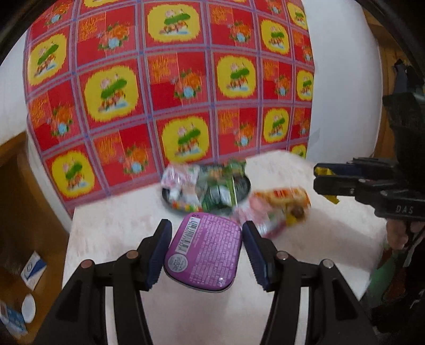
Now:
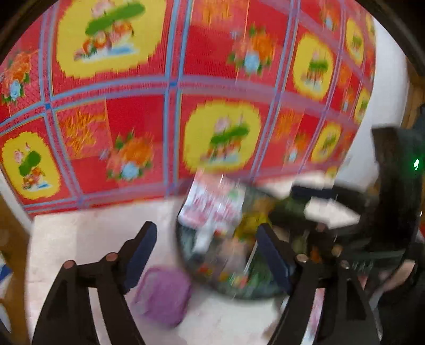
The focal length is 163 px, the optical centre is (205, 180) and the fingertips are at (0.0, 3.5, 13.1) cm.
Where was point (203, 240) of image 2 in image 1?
[174, 192]
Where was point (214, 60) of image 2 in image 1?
[167, 99]
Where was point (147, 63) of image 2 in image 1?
[135, 109]
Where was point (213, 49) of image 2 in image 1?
[164, 93]
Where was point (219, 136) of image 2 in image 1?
[182, 139]
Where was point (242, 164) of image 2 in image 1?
[204, 153]
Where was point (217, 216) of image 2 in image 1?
[181, 181]
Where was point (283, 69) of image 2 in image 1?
[211, 88]
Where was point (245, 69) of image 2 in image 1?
[186, 97]
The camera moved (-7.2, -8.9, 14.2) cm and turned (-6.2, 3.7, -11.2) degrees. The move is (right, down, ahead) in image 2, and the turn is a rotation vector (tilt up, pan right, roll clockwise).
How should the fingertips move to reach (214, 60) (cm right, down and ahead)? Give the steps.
Same point in image 1: (167, 99)
Lens distortion: too large to triangulate
Depth: about 14.2 cm
Right of the camera: about 0.9 cm
Down from the camera: about -13.1 cm
Offset = (right, down, depth) - fingertips = (0.9, -13.1, 14.2) - (0.0, 3.5, 13.1) = (0.9, -16.6, 1.1) cm
Between the fingers? no
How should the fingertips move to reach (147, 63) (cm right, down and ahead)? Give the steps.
Same point in image 1: (135, 109)
Lens distortion: too large to triangulate
Depth: about 12.3 cm
Right of the camera: about -5.8 cm
Down from the camera: about -11.6 cm
Offset = (right, down, depth) - fingertips = (-5.8, -11.6, 12.3) - (0.0, 3.5, 13.1) = (-5.8, -15.1, -0.8) cm
Between the fingers? no
